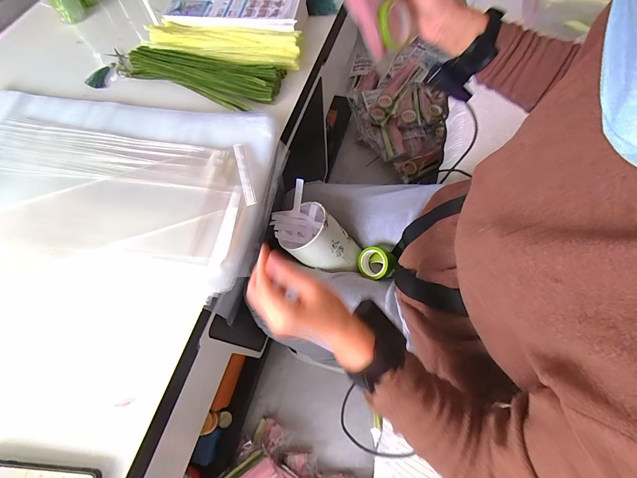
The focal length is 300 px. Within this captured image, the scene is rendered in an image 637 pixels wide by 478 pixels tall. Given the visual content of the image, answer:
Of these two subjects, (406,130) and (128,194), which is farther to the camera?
(406,130)

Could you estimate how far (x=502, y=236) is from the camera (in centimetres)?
25.0

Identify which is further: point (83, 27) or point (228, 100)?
point (83, 27)

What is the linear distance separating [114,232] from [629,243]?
21.91 inches

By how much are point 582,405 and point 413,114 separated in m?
1.171

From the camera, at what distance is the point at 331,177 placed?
1120 millimetres

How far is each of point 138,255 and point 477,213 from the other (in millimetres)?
450

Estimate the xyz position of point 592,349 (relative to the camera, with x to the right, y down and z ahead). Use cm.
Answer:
(15.4, 6.2, 16.6)

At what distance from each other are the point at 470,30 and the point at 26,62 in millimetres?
1054

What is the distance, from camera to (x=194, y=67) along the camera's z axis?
565 millimetres

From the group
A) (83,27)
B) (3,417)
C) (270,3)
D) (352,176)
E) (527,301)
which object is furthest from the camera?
(352,176)

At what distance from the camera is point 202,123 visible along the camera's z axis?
1.755 feet

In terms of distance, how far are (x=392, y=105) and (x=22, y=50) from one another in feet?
3.613

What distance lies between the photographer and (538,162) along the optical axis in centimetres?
25.5

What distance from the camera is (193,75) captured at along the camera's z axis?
1.859 ft

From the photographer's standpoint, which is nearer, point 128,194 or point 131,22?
point 128,194

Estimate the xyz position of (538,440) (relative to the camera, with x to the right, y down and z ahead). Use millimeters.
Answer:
(157, 144, 212)

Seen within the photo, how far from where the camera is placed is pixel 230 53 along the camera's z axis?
23.22 inches

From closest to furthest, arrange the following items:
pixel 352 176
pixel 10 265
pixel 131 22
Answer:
pixel 10 265 → pixel 131 22 → pixel 352 176

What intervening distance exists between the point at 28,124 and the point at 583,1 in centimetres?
155.6

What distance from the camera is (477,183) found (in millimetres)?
329

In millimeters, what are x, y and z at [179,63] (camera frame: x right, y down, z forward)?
(-269, -338, 571)

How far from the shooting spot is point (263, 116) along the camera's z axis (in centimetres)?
50.1
